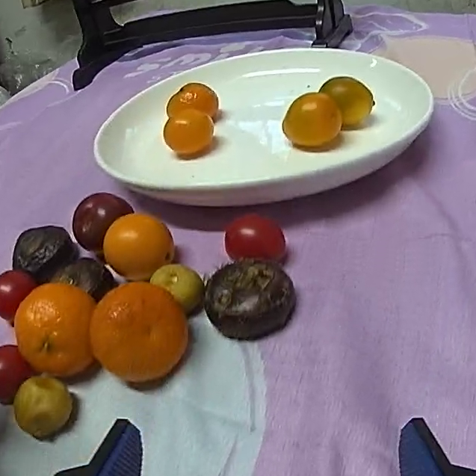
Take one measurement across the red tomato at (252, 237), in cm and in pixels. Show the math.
Physical size ≈ 3.1 cm
Opposite edges: (225, 236), (285, 239)
Size in the image = sqrt((285 - 225)^2 + (239 - 236)^2) = 60 px
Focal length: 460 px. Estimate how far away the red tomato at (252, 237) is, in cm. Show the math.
Depth = focal length * physical size / size in the image = 460 * 3.1 / 60 = 23.8 cm
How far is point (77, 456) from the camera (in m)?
0.18
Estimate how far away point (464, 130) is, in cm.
30.9
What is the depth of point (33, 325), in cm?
19.4
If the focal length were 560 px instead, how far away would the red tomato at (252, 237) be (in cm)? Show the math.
Depth = focal length * physical size / size in the image = 560 * 3.1 / 60 = 28.9 cm
